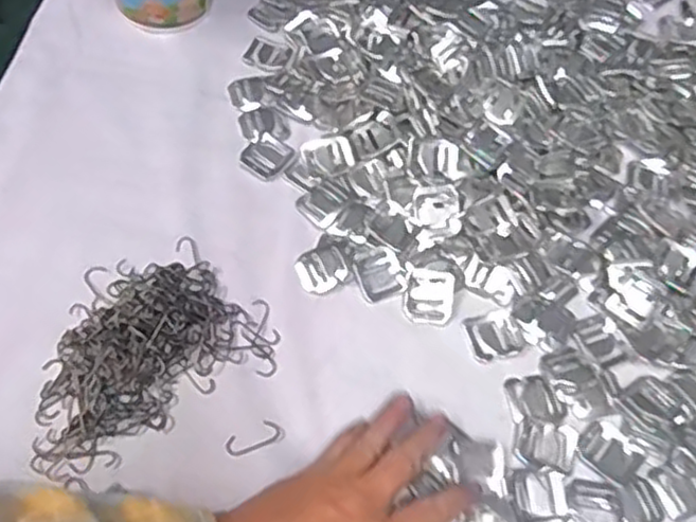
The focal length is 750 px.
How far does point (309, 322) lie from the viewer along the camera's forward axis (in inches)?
19.14

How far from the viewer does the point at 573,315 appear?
51.5 cm

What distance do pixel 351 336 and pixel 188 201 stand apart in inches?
5.82

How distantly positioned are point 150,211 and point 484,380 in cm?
24.7

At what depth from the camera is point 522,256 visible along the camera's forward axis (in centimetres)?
51.2

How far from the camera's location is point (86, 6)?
589mm

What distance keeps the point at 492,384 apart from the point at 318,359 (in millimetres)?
109

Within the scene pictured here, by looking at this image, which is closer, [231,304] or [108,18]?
[231,304]

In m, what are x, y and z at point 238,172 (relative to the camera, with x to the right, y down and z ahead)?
(-0.078, -0.064, 0.529)

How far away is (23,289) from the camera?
0.469 meters

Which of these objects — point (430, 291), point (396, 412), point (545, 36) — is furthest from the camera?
point (545, 36)

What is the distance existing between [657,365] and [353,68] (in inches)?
11.59

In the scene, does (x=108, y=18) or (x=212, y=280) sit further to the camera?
(x=108, y=18)

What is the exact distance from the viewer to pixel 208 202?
0.516 meters

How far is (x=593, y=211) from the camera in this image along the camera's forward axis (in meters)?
0.556

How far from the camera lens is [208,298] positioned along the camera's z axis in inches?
18.68

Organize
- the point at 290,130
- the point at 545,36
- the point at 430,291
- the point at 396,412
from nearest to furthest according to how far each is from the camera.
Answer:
the point at 396,412 < the point at 430,291 < the point at 290,130 < the point at 545,36

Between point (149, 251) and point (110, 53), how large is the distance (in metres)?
0.182

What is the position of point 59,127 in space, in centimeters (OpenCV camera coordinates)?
(-21.1, -9.8, 52.7)

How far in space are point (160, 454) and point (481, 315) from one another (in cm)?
22.3

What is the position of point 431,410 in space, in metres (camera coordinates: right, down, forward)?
(0.049, 0.089, 0.460)

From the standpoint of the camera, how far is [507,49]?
58.1 centimetres

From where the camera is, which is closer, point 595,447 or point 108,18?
point 595,447
